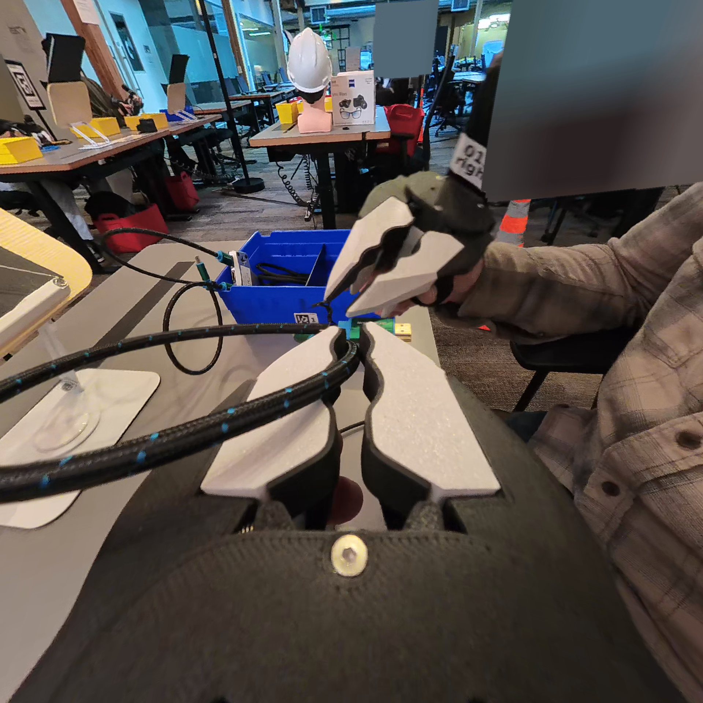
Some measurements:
Operator: I want to know how far the spot at (403, 218) is from the camera. Measure in m. Reply in plain English.
Robot: Its depth is about 0.204 meters.
Operator: How far is it from the spot at (234, 20) over to the white printed tag at (468, 162) (m)? Reply in plain English.
Robot: Around 7.436 meters.
Operator: Could you tell me how far apart the spot at (683, 402) and the spot at (511, 503) really are (m)? Reply in plain English.
Robot: Just about 0.274 meters.
Operator: The white printed tag at (468, 162): less than 0.1 meters from camera?
Robot: Nope.
Operator: How far back from the lens is the spot at (683, 402) (m)? Reply in plain English.
Robot: It's 0.224 meters away.
Operator: Range to the spot at (234, 20) (m)? Reply in plain English.
Robot: 4.922 meters or so.
